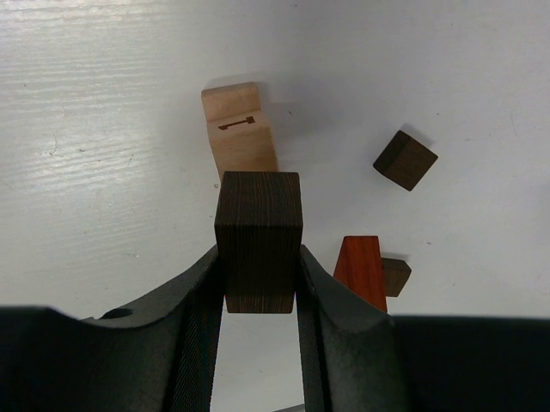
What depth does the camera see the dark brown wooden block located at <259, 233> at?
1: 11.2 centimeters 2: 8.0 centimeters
1
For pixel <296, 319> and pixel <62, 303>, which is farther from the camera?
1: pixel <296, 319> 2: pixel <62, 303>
1
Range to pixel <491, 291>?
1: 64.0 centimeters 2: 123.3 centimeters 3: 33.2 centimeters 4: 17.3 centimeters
3
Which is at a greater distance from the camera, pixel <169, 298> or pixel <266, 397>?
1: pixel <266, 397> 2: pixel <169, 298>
1
